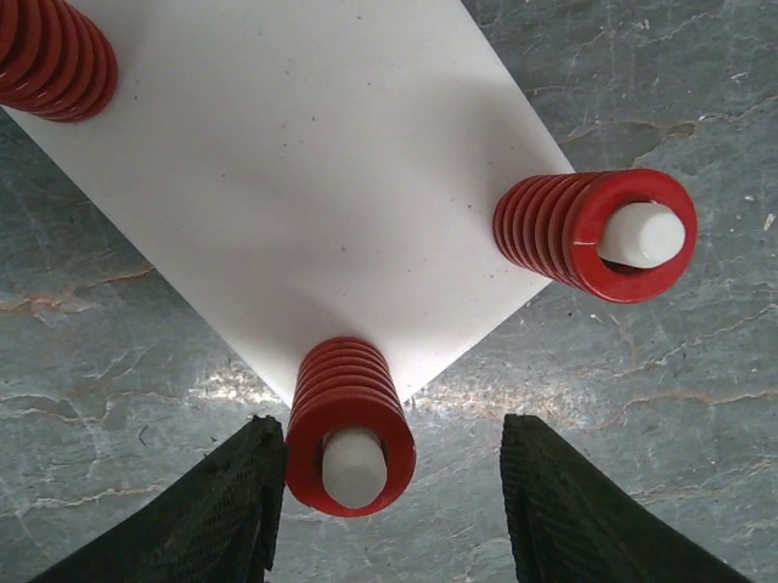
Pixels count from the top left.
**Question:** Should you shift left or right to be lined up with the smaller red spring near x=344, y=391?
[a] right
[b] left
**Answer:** b

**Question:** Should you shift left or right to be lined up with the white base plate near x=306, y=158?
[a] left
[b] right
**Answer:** a

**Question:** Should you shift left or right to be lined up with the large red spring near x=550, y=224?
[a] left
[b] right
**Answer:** b

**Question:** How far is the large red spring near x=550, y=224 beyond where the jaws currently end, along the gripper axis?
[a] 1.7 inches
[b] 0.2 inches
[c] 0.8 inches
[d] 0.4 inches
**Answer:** a

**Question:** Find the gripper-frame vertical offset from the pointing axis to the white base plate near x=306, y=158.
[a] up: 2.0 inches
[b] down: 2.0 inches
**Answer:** a

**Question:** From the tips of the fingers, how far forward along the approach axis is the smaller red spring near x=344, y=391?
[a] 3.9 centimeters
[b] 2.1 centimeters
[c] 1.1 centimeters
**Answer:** b

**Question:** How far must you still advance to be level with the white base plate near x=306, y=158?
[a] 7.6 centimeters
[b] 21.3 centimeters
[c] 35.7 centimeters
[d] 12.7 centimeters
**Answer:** a

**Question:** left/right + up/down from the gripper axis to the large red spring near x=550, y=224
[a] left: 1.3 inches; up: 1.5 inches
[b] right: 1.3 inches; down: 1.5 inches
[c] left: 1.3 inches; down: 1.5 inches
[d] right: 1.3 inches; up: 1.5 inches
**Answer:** d

